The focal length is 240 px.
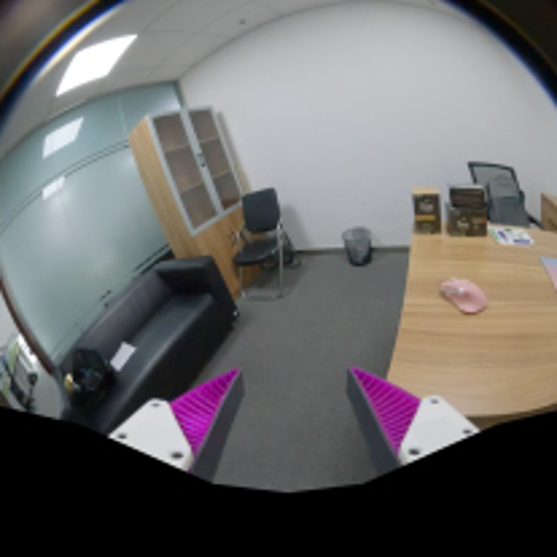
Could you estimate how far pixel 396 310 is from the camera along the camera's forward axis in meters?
1.423

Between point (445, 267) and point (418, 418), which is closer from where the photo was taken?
point (418, 418)

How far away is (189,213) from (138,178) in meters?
0.811

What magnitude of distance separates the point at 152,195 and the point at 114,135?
880 mm

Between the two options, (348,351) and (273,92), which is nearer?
(348,351)

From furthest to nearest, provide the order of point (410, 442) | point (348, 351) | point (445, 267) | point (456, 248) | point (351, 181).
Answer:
point (351, 181) > point (348, 351) > point (456, 248) > point (445, 267) > point (410, 442)

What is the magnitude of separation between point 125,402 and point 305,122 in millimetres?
2457

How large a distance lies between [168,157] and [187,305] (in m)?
1.203

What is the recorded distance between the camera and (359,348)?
1.281 m

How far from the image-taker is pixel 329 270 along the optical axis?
2.115 m

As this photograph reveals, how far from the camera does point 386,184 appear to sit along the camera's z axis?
172.5 centimetres

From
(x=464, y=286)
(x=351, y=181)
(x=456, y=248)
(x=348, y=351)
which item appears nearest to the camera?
(x=464, y=286)

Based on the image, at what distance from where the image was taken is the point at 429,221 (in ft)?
2.153

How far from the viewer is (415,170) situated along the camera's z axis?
4.999 ft

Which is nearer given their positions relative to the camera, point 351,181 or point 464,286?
point 464,286

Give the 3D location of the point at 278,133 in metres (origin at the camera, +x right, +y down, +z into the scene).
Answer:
(-0.013, -1.363, 1.910)

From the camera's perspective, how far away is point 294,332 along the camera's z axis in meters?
1.584

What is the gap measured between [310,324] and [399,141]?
160.0 cm

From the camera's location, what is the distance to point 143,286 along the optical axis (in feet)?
5.480

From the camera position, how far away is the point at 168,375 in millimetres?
1253

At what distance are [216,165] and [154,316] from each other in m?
1.474

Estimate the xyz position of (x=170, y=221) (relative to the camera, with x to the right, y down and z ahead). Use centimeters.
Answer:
(-93.1, -48.5, 184.3)

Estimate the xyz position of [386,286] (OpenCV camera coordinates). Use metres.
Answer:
(0.821, 0.061, 1.671)
